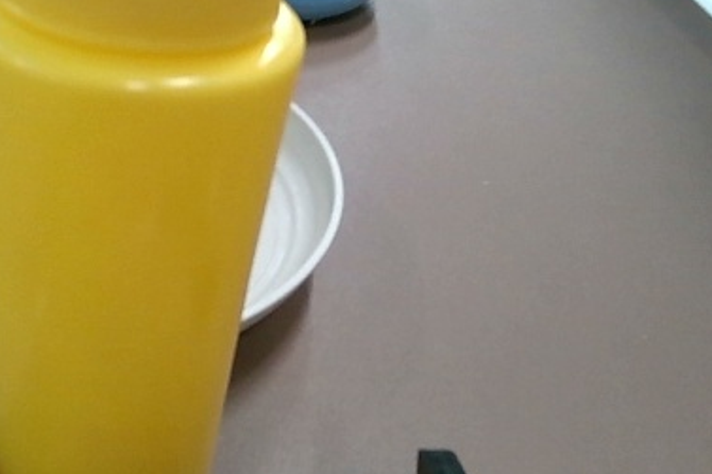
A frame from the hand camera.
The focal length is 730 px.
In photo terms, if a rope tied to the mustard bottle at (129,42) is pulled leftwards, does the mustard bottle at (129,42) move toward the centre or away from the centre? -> Away from the centre.
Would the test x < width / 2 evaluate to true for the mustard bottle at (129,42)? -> Yes.
